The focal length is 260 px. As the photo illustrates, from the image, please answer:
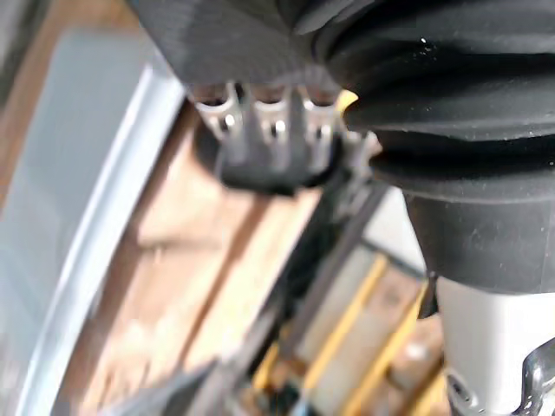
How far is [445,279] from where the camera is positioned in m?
0.07

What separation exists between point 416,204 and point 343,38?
4.5 cm

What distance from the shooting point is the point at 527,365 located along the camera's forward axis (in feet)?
0.22

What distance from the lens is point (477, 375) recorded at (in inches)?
2.85

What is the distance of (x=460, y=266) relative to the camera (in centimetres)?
6.5

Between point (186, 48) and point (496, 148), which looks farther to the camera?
point (186, 48)

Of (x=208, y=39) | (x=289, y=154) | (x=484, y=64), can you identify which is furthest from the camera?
(x=289, y=154)

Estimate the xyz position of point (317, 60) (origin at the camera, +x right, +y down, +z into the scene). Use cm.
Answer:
(0.9, -4.7, 7.9)

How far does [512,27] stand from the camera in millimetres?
43

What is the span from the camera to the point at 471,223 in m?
0.06

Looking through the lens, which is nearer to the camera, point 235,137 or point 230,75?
point 230,75

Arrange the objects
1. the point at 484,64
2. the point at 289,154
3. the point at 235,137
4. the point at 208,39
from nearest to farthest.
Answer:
the point at 484,64
the point at 208,39
the point at 235,137
the point at 289,154

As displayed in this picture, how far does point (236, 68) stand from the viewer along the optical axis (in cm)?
9.1

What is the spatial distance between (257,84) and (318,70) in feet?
0.08

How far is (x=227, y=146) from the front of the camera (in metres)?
0.15

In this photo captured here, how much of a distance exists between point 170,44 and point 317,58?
1.74 inches

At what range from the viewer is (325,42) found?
0.07 metres

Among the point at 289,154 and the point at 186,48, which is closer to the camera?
the point at 186,48

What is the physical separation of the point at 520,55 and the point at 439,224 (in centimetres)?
3.7

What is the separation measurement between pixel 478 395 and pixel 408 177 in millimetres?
68

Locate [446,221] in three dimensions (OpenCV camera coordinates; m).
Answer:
(0.039, 0.001, 0.064)

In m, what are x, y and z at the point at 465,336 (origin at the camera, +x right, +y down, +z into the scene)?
(0.048, 0.032, 0.070)
